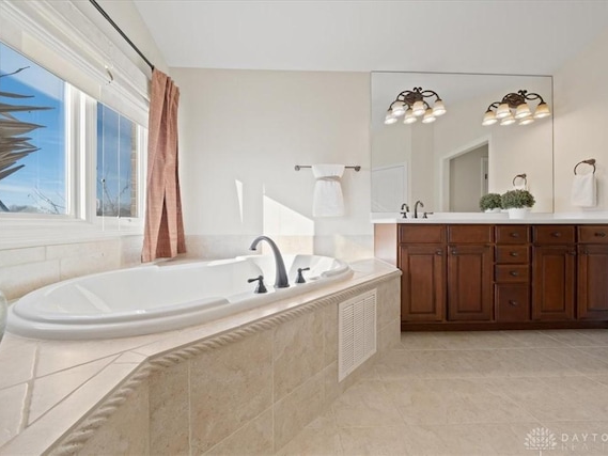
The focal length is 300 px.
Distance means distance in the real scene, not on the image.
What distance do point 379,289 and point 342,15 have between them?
6.71 feet

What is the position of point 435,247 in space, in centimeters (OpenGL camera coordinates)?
(100, -15, -232)

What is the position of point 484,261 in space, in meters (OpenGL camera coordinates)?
(1.38, -0.25, -2.33)

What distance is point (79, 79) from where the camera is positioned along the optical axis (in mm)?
1584

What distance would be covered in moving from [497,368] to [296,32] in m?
2.75

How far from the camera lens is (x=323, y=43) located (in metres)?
2.52

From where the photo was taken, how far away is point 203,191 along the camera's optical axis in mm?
2736

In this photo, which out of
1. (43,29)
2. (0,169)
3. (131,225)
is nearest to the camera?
(0,169)

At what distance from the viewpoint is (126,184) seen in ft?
7.17

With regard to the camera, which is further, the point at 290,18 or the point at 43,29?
the point at 290,18

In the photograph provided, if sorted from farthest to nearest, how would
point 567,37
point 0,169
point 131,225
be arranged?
point 567,37, point 131,225, point 0,169

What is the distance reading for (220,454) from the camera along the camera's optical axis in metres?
0.91

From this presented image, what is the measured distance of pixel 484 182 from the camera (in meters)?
2.89

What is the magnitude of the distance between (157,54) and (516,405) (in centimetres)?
333

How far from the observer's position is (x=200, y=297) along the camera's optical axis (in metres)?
2.10

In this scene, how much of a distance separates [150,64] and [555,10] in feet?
10.2

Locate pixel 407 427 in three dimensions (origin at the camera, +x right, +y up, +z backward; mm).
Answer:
(438, -843, -1280)

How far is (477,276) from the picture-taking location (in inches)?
91.3

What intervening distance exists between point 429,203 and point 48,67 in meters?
2.83

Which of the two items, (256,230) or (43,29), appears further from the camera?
(256,230)

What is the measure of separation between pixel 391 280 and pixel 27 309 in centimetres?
186

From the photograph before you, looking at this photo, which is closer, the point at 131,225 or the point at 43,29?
the point at 43,29

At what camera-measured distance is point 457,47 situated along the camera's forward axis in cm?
263
